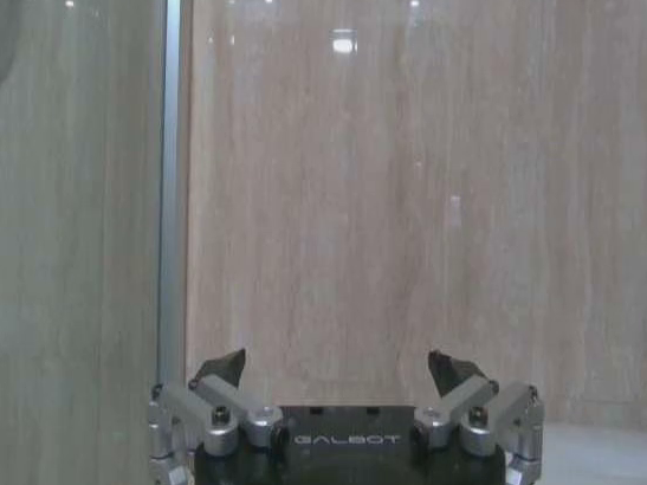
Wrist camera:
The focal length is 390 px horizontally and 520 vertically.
The surface at (635, 266) is how far from the camera?
About 576 mm
What's the depth to the surface at (614, 375)?
About 574 mm
Say how far the surface at (105, 377) is from the surface at (577, 418).
About 725 mm
the depth at the surface at (577, 418)?
About 584 mm
From this vantage point, how far off is the surface at (212, 34)?
About 640 mm
Can you tell how far the surface at (481, 23) is from the camera?
About 616 mm
the depth at the surface at (329, 337)?
About 586 mm
Depth estimate for the surface at (105, 377), please.
About 584 mm
